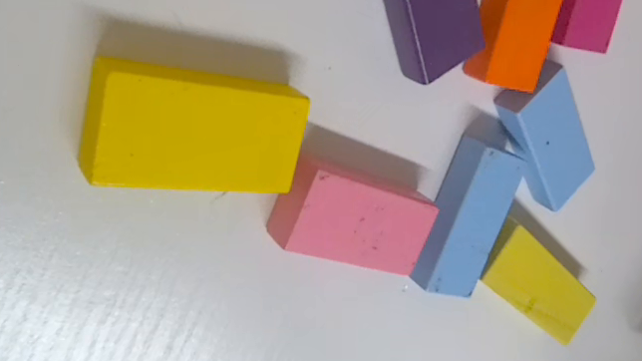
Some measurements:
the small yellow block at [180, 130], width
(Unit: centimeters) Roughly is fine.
3

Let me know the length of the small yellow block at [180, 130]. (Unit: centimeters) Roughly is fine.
6

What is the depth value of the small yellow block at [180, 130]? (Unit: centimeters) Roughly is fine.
18

